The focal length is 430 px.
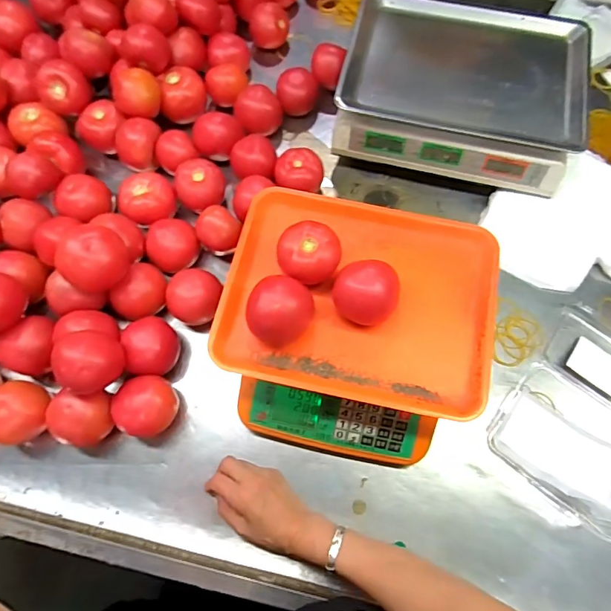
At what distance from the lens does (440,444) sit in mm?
550

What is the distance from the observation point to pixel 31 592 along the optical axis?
1.306m

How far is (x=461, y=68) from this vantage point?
2.128 feet

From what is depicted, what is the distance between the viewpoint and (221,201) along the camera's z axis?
0.656 m

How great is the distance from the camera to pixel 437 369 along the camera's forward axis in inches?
18.46

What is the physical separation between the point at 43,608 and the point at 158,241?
1.360 meters

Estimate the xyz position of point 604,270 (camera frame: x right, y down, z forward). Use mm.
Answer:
(433, -49, 611)

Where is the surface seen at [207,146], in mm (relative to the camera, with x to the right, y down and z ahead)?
(-145, -235, 661)

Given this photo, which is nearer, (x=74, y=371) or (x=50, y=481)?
(x=74, y=371)

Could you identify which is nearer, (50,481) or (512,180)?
(50,481)

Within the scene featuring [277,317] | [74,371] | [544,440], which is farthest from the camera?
[544,440]

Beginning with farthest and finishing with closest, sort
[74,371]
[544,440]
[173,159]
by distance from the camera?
[173,159] > [544,440] > [74,371]

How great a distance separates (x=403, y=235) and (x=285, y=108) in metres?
0.337

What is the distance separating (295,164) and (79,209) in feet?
1.007

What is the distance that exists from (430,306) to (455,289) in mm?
36

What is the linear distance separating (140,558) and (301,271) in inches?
14.29

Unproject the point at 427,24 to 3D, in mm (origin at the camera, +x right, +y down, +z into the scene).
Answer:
(190, -434, 678)

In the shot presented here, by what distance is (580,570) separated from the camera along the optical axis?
18.76 inches

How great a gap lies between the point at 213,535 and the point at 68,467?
203mm

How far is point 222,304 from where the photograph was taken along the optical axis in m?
0.482

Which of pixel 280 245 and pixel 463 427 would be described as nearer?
pixel 280 245

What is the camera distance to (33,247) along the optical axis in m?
0.602

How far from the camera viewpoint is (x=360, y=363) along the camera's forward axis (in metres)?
0.474
